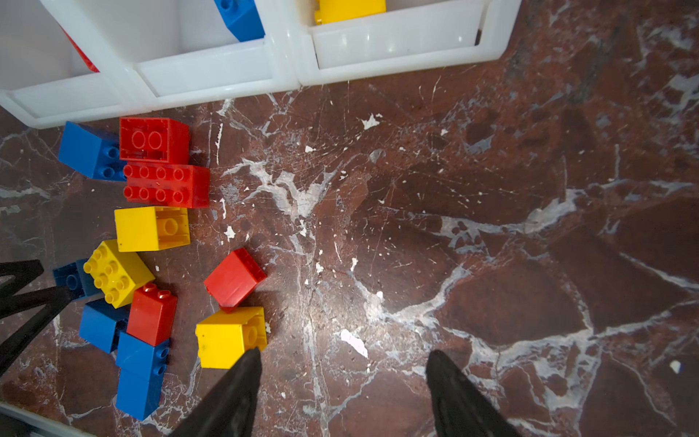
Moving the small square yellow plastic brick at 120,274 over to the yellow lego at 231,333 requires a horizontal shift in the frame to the right.
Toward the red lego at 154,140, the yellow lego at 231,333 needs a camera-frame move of 7.0 centimetres to the left, 13.7 centimetres up and 1.7 centimetres forward.
